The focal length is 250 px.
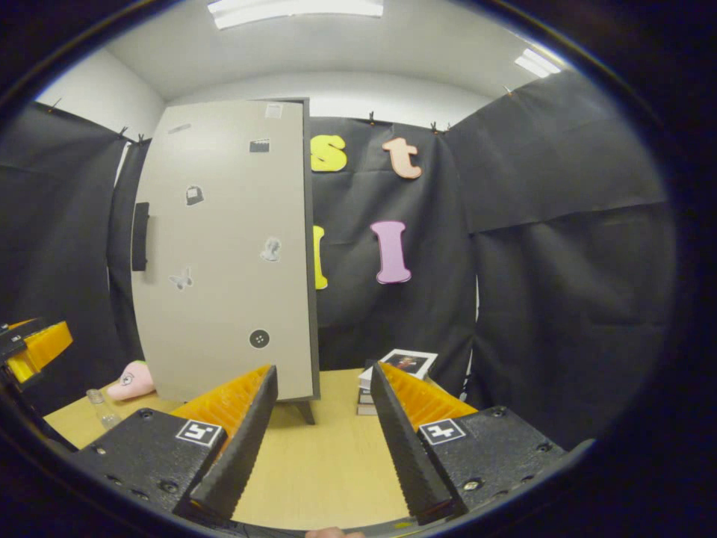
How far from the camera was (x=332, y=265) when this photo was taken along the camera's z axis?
927 millimetres

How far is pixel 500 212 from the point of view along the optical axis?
851 mm

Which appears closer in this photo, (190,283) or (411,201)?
(190,283)

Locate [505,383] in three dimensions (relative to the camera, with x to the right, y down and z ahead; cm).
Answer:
(69.6, 56.7, 82.2)

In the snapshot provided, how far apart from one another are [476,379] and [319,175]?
1.329 meters

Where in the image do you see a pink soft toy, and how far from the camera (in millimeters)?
[132,382], 359 millimeters

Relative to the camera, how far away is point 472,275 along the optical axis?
1.020 m

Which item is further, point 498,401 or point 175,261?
point 498,401

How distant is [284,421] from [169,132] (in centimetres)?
83.1

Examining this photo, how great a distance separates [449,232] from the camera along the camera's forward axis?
3.328 ft

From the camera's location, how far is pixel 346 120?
985 millimetres

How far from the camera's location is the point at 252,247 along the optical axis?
14.74 inches

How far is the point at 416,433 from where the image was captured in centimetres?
7.2

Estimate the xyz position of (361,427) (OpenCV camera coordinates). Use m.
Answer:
(0.026, 0.451, 0.486)

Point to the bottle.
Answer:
[101,408]

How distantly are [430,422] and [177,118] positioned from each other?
0.621 meters

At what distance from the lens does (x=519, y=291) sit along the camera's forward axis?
81.6 cm

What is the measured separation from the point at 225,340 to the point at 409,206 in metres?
0.898

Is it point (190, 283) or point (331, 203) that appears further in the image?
point (331, 203)

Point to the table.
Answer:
(317,462)
